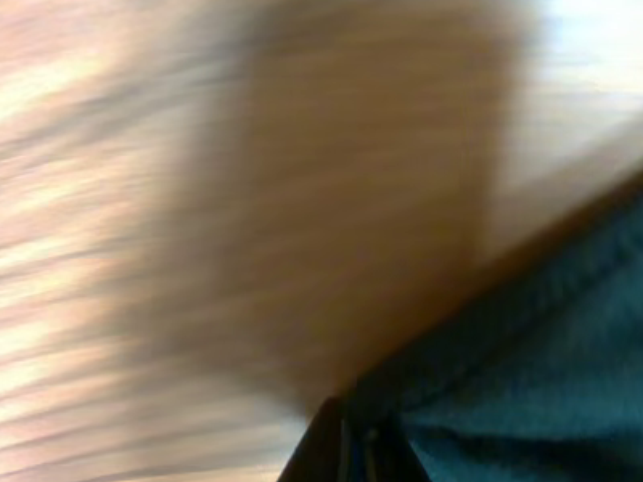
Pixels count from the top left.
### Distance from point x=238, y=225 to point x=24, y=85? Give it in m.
0.037 m

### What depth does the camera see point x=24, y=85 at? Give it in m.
0.081 m

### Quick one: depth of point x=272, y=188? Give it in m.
0.081 m

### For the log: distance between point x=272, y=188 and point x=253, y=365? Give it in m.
0.033 m

